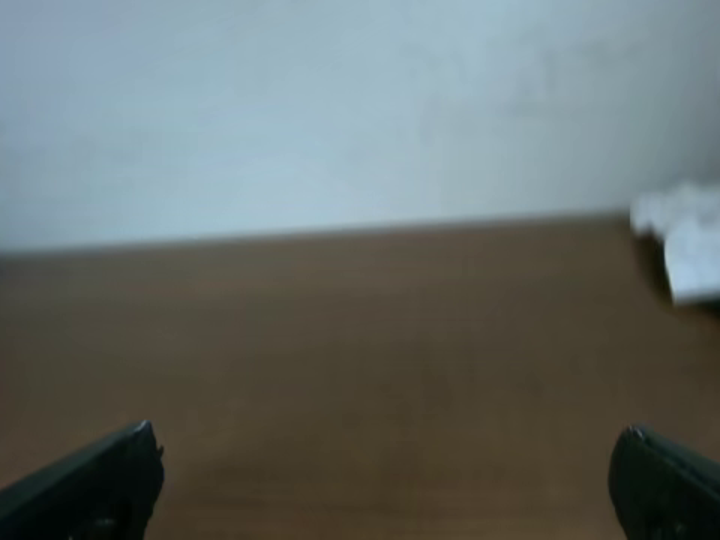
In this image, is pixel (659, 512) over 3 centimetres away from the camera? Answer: Yes.
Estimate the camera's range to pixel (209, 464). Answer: 32.8 centimetres.
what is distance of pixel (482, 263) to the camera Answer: 52.1 centimetres.
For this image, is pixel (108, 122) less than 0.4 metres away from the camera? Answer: No.
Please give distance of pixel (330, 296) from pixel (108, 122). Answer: 36.6 centimetres.
